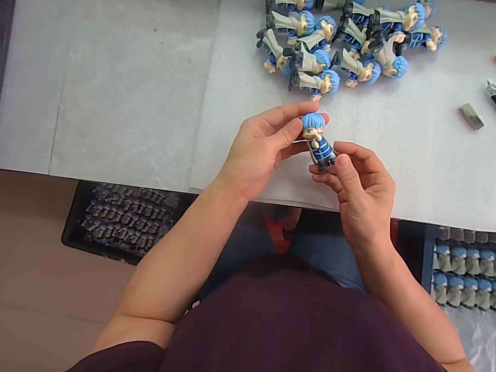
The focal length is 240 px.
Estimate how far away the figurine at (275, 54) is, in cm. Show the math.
Edges: (270, 28), (270, 74)
True span: about 5.9 cm
Span in the image = 74 - 28 = 46 px
Depth = focal length * true span / span in the image = 240 * 5.9 / 46 = 30.8 cm
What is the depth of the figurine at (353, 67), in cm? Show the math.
Edges: (331, 60), (377, 80)
True span: about 6.4 cm
Span in the image = sqrt((377 - 331)^2 + (80 - 60)^2) = 50 px
Depth = focal length * true span / span in the image = 240 * 6.4 / 50 = 30.7 cm
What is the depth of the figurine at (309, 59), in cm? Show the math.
Edges: (283, 53), (330, 64)
True span: about 5.9 cm
Span in the image = sqrt((330 - 283)^2 + (64 - 53)^2) = 48 px
Depth = focal length * true span / span in the image = 240 * 5.9 / 48 = 29.5 cm
